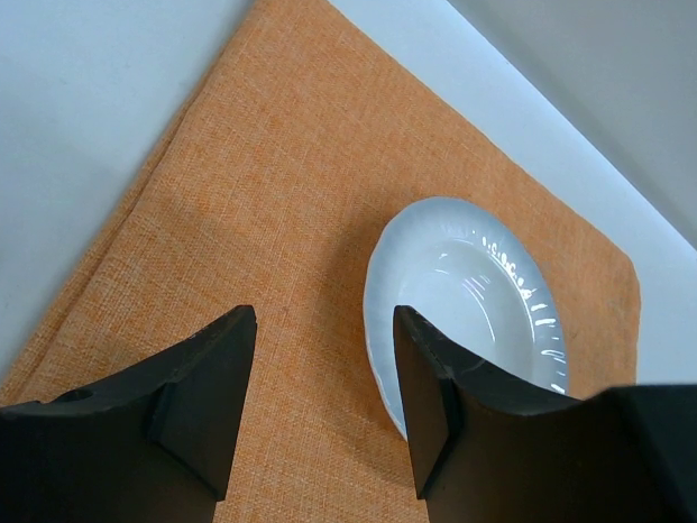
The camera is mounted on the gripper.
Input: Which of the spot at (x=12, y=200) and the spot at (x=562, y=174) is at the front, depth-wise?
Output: The spot at (x=12, y=200).
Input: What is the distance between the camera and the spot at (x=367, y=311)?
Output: 23.0 centimetres.
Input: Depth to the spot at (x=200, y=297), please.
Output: 21.1 centimetres.
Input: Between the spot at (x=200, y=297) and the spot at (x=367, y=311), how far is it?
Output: 8.4 centimetres.
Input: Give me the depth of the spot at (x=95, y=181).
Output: 21.0 centimetres.
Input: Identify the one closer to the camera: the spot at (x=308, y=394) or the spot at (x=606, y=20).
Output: The spot at (x=308, y=394).
